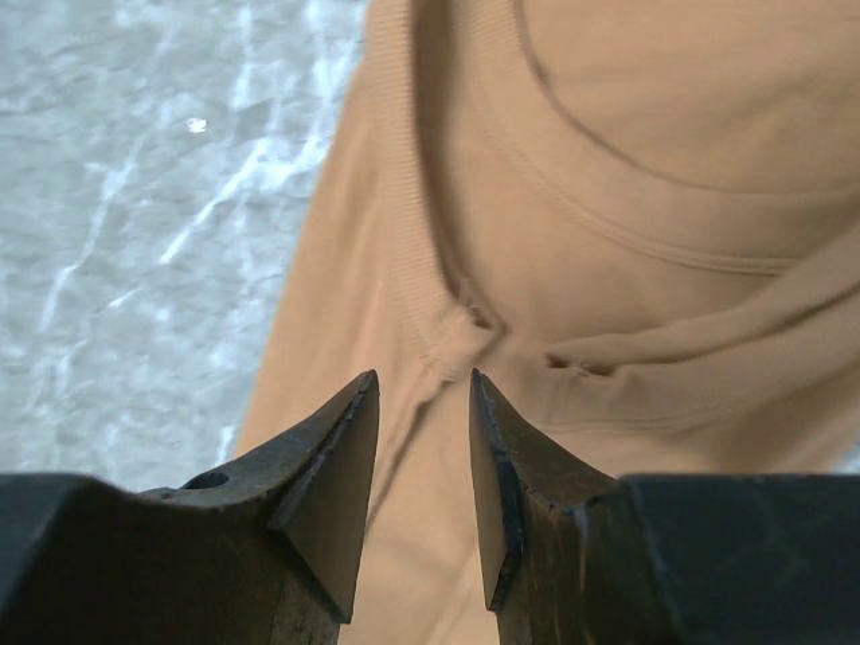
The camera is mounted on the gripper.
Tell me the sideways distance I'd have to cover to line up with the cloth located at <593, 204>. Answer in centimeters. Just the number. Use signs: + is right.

+5.6

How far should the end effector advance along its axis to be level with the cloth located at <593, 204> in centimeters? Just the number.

6.1

